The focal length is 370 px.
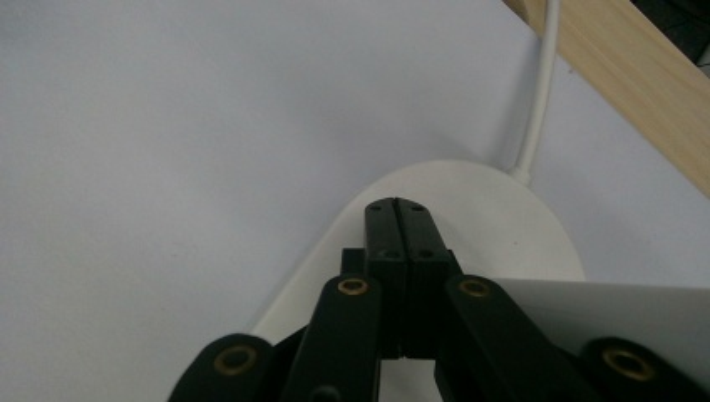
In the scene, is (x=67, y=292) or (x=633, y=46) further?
(x=633, y=46)

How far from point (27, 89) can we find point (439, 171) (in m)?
0.147

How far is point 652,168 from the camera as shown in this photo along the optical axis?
0.180 meters

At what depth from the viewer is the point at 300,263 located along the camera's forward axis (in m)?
0.135

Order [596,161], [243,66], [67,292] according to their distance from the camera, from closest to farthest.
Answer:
1. [67,292]
2. [243,66]
3. [596,161]

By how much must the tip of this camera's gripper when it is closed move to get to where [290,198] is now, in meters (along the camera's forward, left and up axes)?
(0.027, 0.033, 0.007)

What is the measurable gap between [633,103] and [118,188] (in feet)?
0.810

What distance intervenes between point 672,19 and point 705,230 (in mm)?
1265

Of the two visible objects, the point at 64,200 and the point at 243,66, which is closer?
the point at 64,200

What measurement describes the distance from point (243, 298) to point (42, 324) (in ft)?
0.202

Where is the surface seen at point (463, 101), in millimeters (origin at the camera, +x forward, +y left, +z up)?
(164, -49, 45)

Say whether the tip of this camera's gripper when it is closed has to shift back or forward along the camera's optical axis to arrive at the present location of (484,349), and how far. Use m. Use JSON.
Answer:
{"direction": "back", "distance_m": 0.058}

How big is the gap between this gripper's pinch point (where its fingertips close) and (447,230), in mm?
30

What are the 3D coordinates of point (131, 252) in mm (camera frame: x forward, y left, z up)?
(124, 76, -18)

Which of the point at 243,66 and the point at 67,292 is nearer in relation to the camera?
the point at 67,292

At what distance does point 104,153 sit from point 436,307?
0.404 feet

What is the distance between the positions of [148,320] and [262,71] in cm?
10.1

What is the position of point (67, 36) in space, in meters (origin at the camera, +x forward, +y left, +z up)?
(0.131, 0.104, 0.060)

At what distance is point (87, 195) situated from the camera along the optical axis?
4.88 inches

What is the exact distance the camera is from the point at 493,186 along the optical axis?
0.453 feet

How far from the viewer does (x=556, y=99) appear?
17.4cm

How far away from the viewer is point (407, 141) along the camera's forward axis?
0.506ft

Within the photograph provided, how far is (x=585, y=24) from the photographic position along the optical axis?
19.6 centimetres

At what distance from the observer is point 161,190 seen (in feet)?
0.424

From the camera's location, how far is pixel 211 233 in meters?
0.130

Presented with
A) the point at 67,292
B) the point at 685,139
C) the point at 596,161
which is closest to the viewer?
the point at 67,292

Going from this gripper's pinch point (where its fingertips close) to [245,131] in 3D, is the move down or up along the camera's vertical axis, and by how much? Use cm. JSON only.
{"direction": "up", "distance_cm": 3.3}
